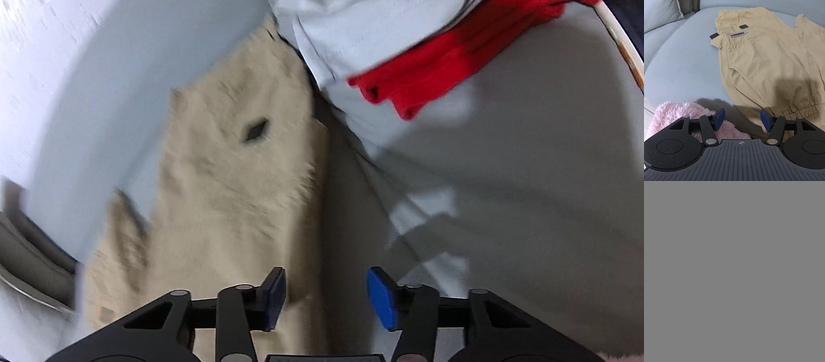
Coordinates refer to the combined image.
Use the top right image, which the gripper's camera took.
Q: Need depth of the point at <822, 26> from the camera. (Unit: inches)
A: Roughly 15.6 inches.
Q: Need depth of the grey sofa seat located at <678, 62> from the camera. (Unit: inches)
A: Roughly 11.8 inches.
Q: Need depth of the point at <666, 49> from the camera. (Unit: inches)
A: Roughly 13.6 inches.
